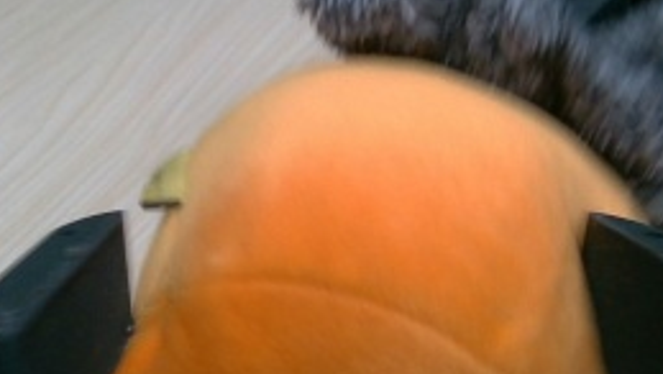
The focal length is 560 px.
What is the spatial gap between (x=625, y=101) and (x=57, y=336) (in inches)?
4.80

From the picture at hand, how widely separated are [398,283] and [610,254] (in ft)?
0.12

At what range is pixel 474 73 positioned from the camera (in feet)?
0.43

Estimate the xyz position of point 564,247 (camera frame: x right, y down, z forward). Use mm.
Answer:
(38, 10, 92)

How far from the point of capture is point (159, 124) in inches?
11.12

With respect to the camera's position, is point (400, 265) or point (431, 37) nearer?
point (400, 265)

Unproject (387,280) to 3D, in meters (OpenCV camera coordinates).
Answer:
(0.008, 0.013, 0.076)

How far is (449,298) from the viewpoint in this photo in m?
0.09

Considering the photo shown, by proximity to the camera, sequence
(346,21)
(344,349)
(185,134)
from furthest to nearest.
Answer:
(185,134)
(346,21)
(344,349)

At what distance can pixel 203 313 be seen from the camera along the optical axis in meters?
0.08

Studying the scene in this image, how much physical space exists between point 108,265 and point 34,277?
0.54 inches

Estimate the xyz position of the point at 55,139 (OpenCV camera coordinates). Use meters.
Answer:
(-0.142, -0.024, 0.279)

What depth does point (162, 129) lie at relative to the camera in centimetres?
28.0

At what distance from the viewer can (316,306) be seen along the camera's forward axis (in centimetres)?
7.6

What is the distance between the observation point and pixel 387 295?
7.6 cm

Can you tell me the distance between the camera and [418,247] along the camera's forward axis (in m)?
0.08

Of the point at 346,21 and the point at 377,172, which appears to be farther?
the point at 346,21

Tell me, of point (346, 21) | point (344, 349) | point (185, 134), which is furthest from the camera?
point (185, 134)

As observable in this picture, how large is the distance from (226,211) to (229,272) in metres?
0.01

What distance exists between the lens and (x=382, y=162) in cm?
8.4

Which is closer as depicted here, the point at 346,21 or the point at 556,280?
the point at 556,280

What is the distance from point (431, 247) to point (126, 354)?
0.05 meters

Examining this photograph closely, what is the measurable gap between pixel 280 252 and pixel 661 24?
0.354 ft
